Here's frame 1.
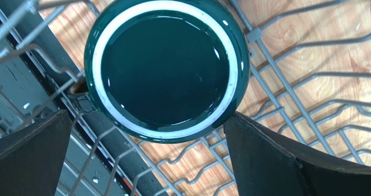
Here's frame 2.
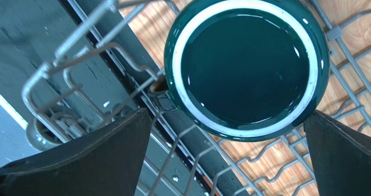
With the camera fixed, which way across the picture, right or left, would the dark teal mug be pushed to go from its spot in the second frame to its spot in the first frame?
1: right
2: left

2: left

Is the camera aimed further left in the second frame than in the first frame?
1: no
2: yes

2: yes

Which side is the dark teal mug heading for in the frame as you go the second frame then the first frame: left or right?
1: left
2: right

1: left

